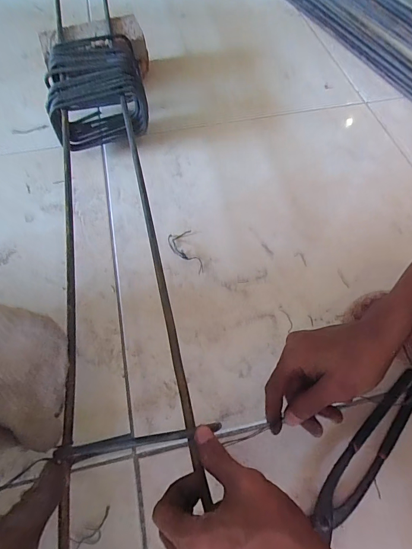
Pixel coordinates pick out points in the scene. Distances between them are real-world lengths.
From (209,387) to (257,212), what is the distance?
10.56 inches

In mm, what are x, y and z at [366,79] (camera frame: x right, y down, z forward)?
(310, -378, 656)

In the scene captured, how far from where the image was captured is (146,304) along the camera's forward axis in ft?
1.414

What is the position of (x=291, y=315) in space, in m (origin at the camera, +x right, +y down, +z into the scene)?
(0.110, 0.053, 0.435)

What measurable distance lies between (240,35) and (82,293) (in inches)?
25.99

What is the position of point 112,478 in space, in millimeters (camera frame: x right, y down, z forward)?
(-96, 210, 350)

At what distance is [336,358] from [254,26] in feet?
2.529

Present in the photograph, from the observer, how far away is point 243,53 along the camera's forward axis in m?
0.692

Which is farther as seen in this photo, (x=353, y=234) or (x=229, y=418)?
(x=353, y=234)

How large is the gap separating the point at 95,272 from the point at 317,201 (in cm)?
34.8

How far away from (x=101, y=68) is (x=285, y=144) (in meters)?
0.315

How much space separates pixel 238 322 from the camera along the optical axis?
0.429m

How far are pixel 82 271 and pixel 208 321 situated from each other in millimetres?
181

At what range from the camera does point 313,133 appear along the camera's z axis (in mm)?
598

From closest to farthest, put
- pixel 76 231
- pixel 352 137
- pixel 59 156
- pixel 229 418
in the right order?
pixel 229 418 < pixel 76 231 < pixel 59 156 < pixel 352 137

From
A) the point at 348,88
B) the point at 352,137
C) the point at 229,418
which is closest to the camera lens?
the point at 229,418

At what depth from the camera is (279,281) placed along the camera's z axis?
1.501 feet

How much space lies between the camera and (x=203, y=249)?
47.4cm

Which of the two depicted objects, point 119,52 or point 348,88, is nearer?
point 119,52

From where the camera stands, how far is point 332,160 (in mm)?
571

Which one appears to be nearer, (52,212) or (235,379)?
(235,379)

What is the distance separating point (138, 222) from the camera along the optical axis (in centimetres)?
48.3

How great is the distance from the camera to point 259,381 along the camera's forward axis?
0.394m
